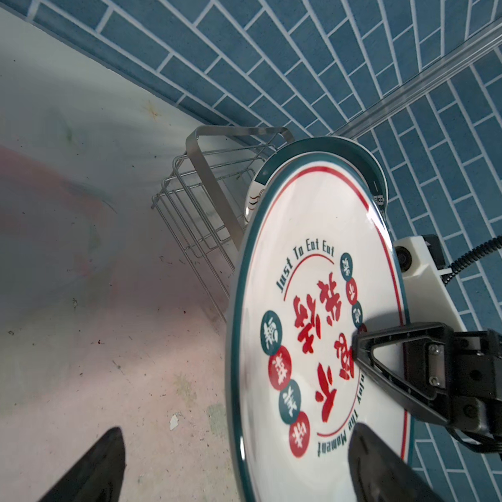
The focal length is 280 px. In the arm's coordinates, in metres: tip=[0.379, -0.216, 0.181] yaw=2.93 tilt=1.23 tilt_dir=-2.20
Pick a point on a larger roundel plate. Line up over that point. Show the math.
Larger roundel plate: pixel (317, 281)
Spot straight below the gripper: (233, 437)
Error right in the picture ≈ 0.056 m
Error up in the picture ≈ 0.076 m
Picture right, in the arm's axes = (cos(yaw), sin(yaw)) = (cos(2.93), sin(2.93)) = (-0.978, 0.210)
Picture up, in the arm's axes = (-sin(yaw), cos(yaw)) = (-0.210, -0.978)
Move = error right · picture right + error up · picture up = 0.056 · (-0.978, 0.210) + 0.076 · (-0.210, -0.978) = (-0.071, -0.063) m
New position = tip + move = (0.379, -0.216) + (-0.071, -0.063) = (0.308, -0.279) m
Distance to move = √((-0.071)² + (-0.063)²) = 0.095 m
Lined up before the move (within 0.02 m)? 0.095 ≥ 0.02, so no
